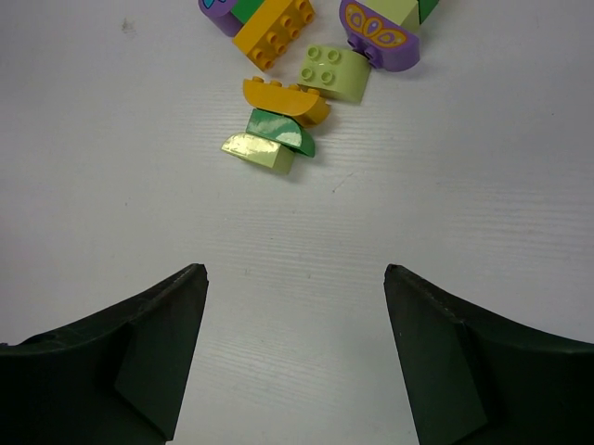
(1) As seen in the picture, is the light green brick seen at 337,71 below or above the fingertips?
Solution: The light green brick seen at 337,71 appears above the fingertips in the picture.
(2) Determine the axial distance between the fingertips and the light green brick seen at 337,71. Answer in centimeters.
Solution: 17 cm ahead.
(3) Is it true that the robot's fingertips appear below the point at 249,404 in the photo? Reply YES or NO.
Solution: NO.
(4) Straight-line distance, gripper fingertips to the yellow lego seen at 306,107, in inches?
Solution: Approximately 6 in.
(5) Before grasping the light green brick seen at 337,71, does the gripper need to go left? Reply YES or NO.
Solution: NO
